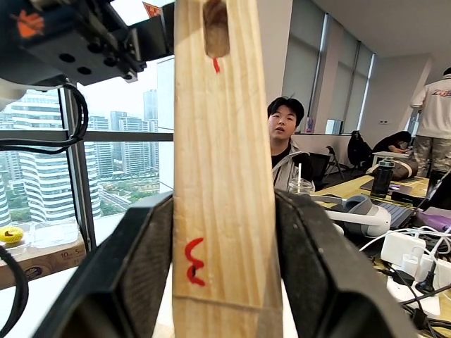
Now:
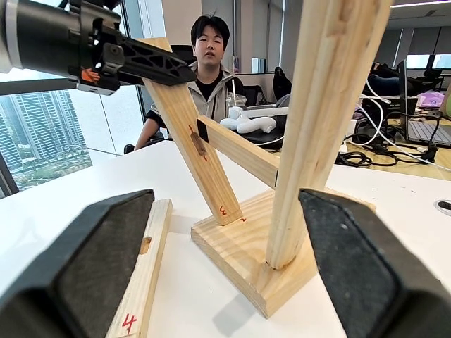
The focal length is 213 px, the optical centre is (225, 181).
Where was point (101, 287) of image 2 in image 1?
on the gripper
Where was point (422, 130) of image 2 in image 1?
out of view
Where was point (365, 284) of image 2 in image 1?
on the gripper
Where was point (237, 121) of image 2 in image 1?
hidden
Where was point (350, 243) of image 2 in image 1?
on the gripper
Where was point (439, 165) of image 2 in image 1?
out of view
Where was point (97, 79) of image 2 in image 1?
moved
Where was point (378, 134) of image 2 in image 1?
out of view
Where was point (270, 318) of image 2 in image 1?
out of view
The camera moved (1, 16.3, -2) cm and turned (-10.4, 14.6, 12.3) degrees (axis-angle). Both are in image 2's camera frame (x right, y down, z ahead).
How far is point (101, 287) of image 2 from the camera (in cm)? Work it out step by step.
In image 1: it moves with the camera, so can't triangulate
Depth ≈ 6.3 cm
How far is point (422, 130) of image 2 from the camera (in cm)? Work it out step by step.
In image 1: out of view, so can't triangulate
Depth ≈ 71.1 cm
